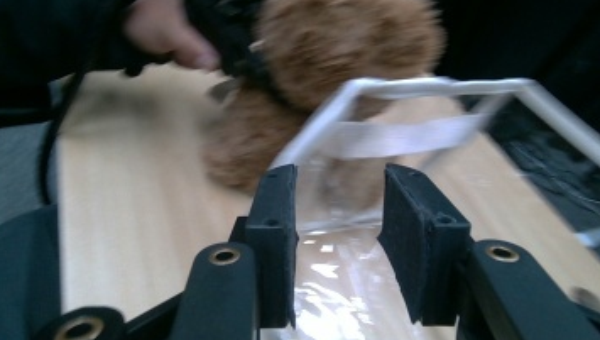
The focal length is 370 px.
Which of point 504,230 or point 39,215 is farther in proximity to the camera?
point 504,230

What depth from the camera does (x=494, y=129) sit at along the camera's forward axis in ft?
6.098

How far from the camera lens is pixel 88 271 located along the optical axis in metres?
0.285

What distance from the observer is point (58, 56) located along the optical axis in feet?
1.100

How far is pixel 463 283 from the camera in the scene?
0.072 m

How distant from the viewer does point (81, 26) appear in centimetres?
31.9

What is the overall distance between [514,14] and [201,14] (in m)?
1.557

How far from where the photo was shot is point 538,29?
1.400 metres

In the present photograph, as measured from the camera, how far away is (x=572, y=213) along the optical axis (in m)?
1.651

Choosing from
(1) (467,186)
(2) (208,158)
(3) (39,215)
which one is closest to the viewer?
(2) (208,158)

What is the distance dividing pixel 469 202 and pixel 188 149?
35.7 centimetres

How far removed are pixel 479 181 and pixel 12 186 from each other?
1165 millimetres

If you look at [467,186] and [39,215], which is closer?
[39,215]

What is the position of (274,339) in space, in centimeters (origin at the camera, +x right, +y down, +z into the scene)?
(-2.0, 13.4, 29.2)

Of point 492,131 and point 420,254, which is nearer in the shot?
point 420,254

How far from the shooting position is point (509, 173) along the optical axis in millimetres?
550

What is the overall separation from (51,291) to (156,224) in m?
0.115

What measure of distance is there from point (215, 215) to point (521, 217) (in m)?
0.406

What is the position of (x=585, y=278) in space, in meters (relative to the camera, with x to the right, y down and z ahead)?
(0.358, 0.136, 0.447)

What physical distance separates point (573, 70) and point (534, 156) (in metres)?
0.592

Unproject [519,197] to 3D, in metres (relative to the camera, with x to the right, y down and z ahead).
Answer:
(0.316, 0.039, 0.517)

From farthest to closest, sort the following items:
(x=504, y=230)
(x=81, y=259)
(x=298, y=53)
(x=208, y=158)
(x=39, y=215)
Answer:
(x=504, y=230) → (x=39, y=215) → (x=208, y=158) → (x=81, y=259) → (x=298, y=53)

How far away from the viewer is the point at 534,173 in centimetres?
178.2
